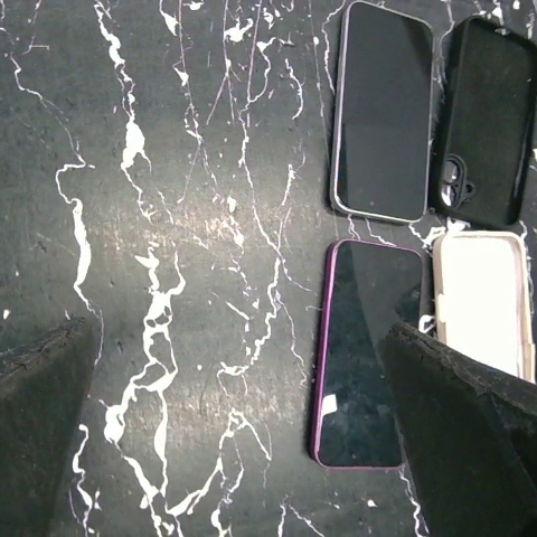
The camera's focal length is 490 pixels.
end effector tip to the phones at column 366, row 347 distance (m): 0.190
